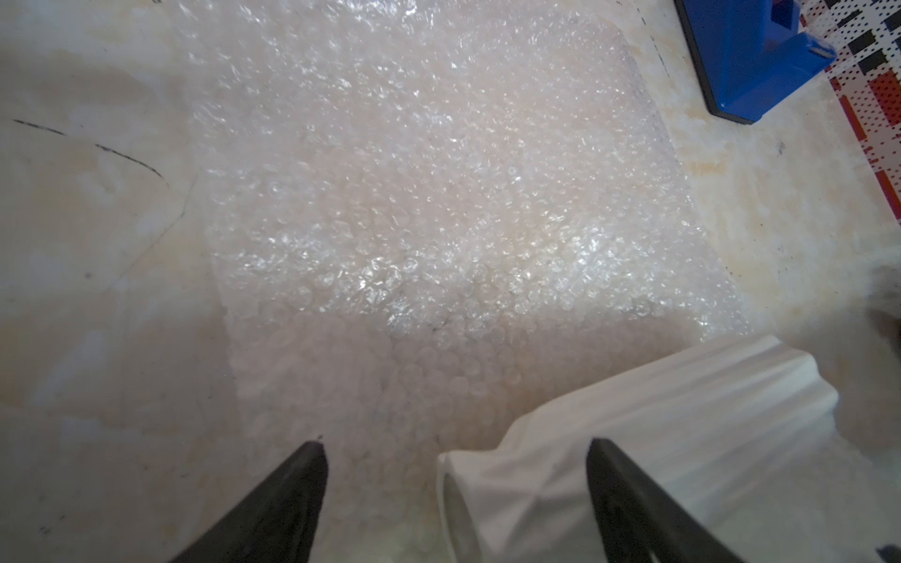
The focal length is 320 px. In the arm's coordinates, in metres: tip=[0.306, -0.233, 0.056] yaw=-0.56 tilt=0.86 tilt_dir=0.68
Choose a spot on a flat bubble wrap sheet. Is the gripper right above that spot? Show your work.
Flat bubble wrap sheet: pixel (439, 195)
Spot straight below the gripper: (418, 439)
Gap right in the image ≈ 0.006 m
Gap up in the image ≈ 0.109 m
Image right, in the arm's axes = (cos(yaw), sin(yaw)) = (cos(-0.56), sin(-0.56)) = (0.847, -0.531)
Image up, in the arm's axes = (-sin(yaw), cos(yaw)) = (0.531, 0.847)
Move = gap right × image right + gap up × image up = 0.006 × (0.847, -0.531) + 0.109 × (0.531, 0.847) = (0.063, 0.089) m
New position = tip + move = (0.306, -0.233) + (0.063, 0.089) = (0.369, -0.144) m
Length of the move = √(0.063² + 0.089²) = 0.109 m
Lined up (within 0.02 m)? 0.109 ≥ 0.02, so no
